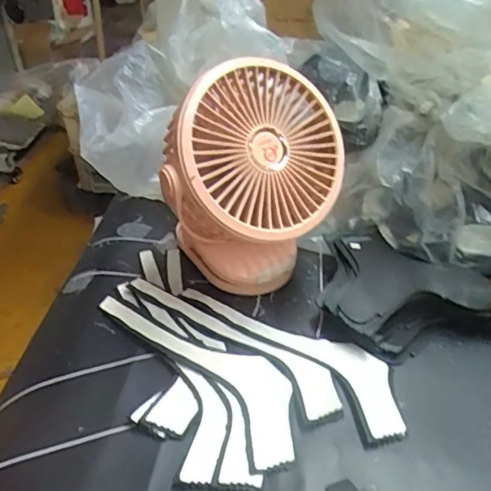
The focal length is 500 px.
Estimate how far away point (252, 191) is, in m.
0.33
